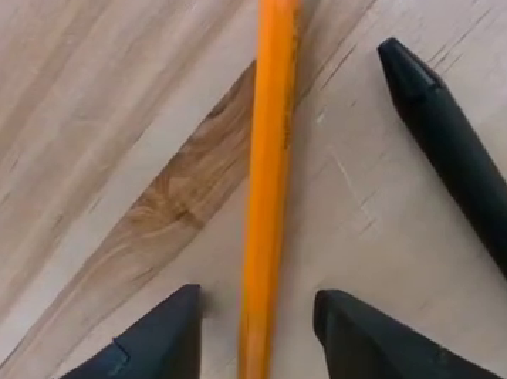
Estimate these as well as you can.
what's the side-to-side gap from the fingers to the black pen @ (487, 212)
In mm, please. right: 43
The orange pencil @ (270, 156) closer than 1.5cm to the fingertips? no
